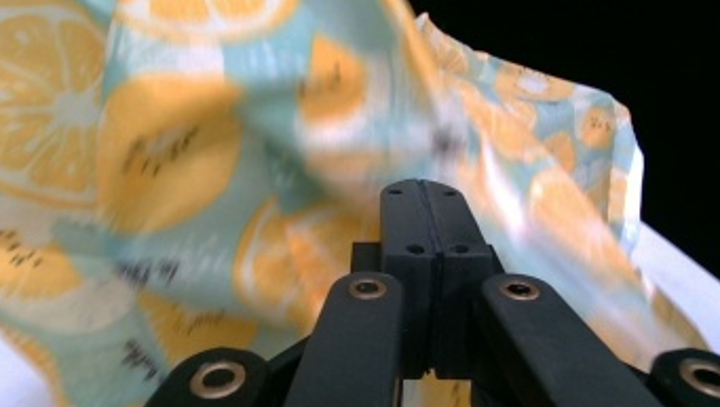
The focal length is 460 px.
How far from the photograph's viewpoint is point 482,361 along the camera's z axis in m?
0.078

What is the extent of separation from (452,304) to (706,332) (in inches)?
11.66

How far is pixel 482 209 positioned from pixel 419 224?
0.164 feet

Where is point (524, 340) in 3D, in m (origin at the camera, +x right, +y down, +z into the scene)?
(0.023, 0.019, 0.061)

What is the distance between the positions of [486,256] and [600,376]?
32 mm

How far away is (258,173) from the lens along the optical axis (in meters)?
0.123

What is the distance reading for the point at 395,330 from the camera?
2.54 inches

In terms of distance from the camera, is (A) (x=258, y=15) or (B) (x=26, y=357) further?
(B) (x=26, y=357)

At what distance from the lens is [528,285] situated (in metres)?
0.073

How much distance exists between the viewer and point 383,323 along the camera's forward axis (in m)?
0.066

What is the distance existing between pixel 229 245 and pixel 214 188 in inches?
0.64

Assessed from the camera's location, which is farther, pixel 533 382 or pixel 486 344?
pixel 486 344

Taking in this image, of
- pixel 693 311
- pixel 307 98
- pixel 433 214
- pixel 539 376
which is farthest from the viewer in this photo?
pixel 693 311

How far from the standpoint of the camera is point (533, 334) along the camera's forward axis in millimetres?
62

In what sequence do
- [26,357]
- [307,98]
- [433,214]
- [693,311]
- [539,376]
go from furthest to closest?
[693,311]
[26,357]
[307,98]
[433,214]
[539,376]

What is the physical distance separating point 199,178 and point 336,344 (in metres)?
0.071

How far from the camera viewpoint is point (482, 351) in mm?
78

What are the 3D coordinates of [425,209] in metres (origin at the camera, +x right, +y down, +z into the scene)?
(0.015, 0.001, 0.102)

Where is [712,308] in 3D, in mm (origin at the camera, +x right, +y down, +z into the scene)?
(245, 73, 299)

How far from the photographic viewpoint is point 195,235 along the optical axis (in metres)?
0.121

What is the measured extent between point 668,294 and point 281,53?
0.310 meters

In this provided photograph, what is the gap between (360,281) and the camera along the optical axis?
0.253 ft
